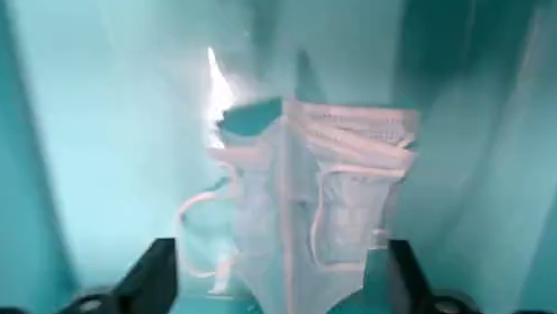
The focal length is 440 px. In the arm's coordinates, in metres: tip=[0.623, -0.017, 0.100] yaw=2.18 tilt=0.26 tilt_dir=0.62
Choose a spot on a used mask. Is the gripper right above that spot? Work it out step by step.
Used mask: at (311, 219)
Where the gripper would land: (294, 140)
Offset right in the image ~ 0.009 m
Offset up in the image ~ -0.047 m
Image right, in the arm's axes = (cos(yaw), sin(yaw)) = (cos(2.18), sin(2.18)) = (-0.572, 0.820)
Image up, in the arm's axes = (-sin(yaw), cos(yaw)) = (-0.820, -0.572)
Move = offset right * image right + offset up * image up = 0.009 * (-0.572, 0.820) + (-0.047) * (-0.820, -0.572) = (0.033, 0.034) m
Target = tip + move = (0.623, -0.017) + (0.033, 0.034) = (0.656, 0.017) m
Distance to move = sqrt(0.033**2 + 0.034**2) = 0.047 m
Lined up (within 0.02 m)? 0.047 >= 0.02, so no
